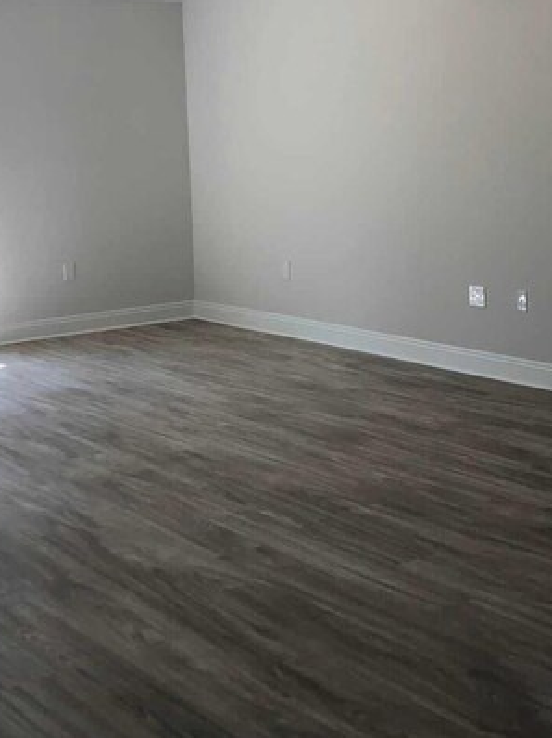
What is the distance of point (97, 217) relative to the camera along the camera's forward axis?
8819mm

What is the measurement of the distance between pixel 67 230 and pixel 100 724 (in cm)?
600

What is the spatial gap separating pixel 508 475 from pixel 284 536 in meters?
1.12

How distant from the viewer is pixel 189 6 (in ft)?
29.2

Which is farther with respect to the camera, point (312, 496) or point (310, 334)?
point (310, 334)

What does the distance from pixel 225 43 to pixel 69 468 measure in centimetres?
431

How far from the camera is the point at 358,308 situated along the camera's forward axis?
772 cm

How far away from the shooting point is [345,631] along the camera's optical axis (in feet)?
11.8

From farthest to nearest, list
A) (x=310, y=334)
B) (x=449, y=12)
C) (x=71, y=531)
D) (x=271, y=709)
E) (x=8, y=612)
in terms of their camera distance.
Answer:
1. (x=310, y=334)
2. (x=449, y=12)
3. (x=71, y=531)
4. (x=8, y=612)
5. (x=271, y=709)

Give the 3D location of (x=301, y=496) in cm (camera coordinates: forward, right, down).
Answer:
(484, 10, 49)

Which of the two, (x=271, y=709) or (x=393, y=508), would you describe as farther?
(x=393, y=508)

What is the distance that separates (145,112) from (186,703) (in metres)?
6.42

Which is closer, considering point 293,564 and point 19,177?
point 293,564

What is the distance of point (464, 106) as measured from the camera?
6635 mm

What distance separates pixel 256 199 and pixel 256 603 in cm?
509

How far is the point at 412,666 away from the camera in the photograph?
11.0 ft

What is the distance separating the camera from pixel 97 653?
3498mm

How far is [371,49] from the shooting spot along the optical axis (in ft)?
23.7

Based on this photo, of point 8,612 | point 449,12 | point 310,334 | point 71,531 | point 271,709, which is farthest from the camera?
point 310,334

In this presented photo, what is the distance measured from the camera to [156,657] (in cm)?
346

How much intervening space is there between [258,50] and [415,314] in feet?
7.70

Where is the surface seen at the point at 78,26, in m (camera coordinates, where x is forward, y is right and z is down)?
(8.49, -1.45, -2.49)

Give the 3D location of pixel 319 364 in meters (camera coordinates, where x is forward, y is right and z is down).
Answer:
(7.41, 0.27, -0.04)
